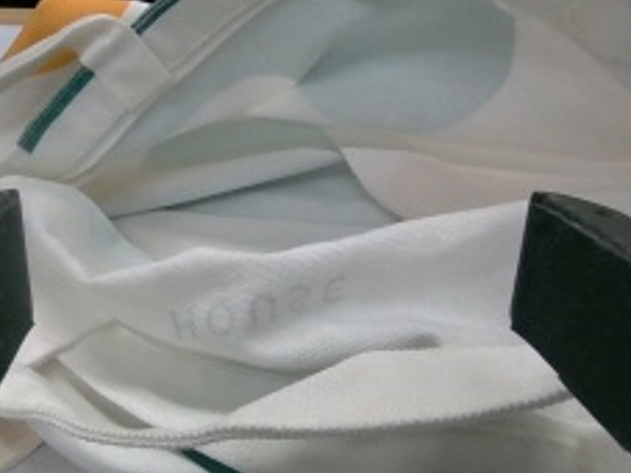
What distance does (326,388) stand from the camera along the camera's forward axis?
13.8 centimetres

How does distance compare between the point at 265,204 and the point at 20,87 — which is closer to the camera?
the point at 20,87

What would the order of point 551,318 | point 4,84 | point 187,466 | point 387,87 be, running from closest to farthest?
point 551,318 → point 187,466 → point 4,84 → point 387,87

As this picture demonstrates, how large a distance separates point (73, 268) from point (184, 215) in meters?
0.077

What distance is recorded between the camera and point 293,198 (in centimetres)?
27.6

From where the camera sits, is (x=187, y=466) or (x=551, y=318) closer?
(x=551, y=318)

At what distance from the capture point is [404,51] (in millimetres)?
243

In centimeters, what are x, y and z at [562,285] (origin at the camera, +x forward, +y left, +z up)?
(9.4, -3.5, -0.7)

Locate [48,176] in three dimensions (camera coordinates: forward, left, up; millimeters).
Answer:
(233, 109, 24)

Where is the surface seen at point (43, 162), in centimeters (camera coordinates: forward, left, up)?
(23.0, 11.0, 2.9)

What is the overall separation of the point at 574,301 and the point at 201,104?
0.635ft

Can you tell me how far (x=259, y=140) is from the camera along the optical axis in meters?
0.267

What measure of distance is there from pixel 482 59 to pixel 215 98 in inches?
4.25

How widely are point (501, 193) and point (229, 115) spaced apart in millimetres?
117

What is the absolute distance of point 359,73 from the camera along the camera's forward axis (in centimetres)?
25.3

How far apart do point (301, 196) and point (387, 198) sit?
39 mm

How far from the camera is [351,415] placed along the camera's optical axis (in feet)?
0.428

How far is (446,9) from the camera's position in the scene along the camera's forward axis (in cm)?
22.8

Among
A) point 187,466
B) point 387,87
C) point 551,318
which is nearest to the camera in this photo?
point 551,318

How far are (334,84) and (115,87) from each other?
9.2 centimetres

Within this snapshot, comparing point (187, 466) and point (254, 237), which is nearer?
point (187, 466)

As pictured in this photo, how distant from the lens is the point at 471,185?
25.8 centimetres

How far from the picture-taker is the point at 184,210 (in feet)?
0.901
